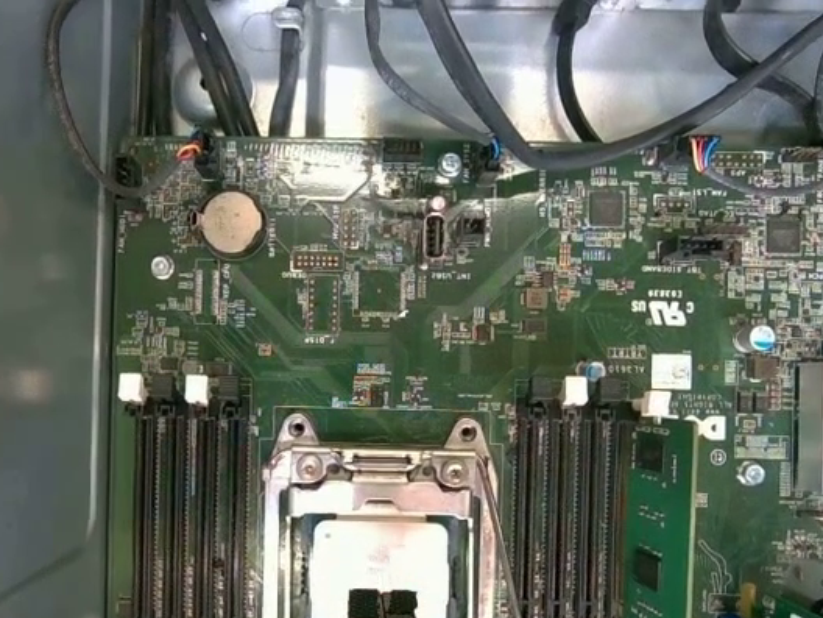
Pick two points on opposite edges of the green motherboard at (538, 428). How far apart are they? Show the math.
True size: about 22.4 cm
Opposite edges: (112, 424), (797, 432)
Size in the image = sqrt((797 - 112)^2 + (432 - 424)^2) = 685 px
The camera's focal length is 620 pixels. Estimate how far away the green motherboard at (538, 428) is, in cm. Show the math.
Distance = focal length * true size / size in the image = 620 * 22.4 / 685 = 20.3 cm
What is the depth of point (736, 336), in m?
0.200
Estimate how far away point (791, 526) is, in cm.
20.0
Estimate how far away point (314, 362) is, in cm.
20.4
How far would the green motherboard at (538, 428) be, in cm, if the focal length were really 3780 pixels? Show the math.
Distance = focal length * true size / size in the image = 3780 * 22.4 / 685 = 123.6 cm
